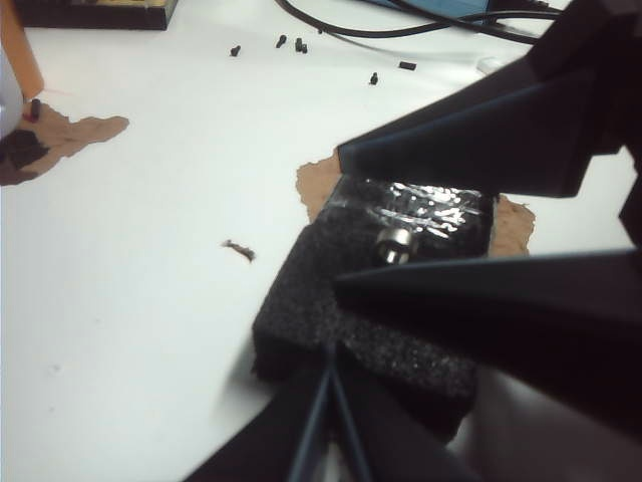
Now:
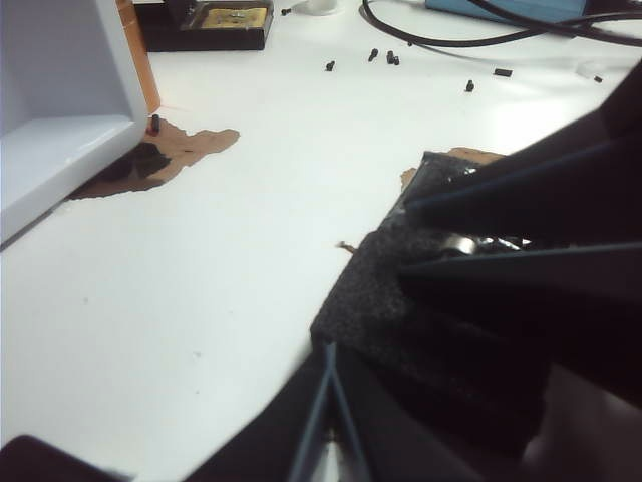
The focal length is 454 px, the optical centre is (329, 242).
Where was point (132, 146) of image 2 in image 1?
[5, 134]
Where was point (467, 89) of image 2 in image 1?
[372, 82]
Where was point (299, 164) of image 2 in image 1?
[193, 156]
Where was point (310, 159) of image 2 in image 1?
[205, 150]
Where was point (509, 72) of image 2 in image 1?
[413, 66]
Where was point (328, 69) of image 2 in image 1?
[233, 55]
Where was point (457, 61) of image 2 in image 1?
[364, 52]
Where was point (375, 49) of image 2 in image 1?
[284, 35]
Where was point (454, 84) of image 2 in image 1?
[359, 76]
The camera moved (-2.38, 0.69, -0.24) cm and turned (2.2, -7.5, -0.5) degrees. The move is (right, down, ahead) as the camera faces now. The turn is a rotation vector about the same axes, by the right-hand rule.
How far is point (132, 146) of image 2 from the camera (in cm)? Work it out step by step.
In image 1: (5, 134)
Lens distortion: small
With the camera's turn undone = (5, 134) rotated by (-2.2, 7.5, 0.5) degrees = (90, 158)
Parallax in x = 90 − 132 = -42 px
Pixels from centre = 90 − 329 = -239 px
Depth = (focal length × move right − pixels from centre × move ahead) ÷ parallax = (454 × (-2.38) − (-239) × (-0.24)) ÷ (-42) = (-1080.52 − 57.36) ÷ (-42) = -1137.88 ÷ (-42) = 27.1 cm
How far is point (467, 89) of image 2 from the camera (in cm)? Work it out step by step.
In image 1: (372, 82)
Lens distortion: small
With the camera's turn undone = (372, 82) rotated by (-2.2, 7.5, 0.5) degrees = (433, 99)
Parallax in x = 433 − 467 = -34 px
Pixels from centre = 433 − 329 = 104 px
Depth = (focal length × move right − pixels from centre × move ahead) ÷ parallax = (454 × (-2.38) − 104 × (-0.24)) ÷ (-34) = (-1080.52 − (-24.96)) ÷ (-34) = -1055.56 ÷ (-34) = 31.0 cm
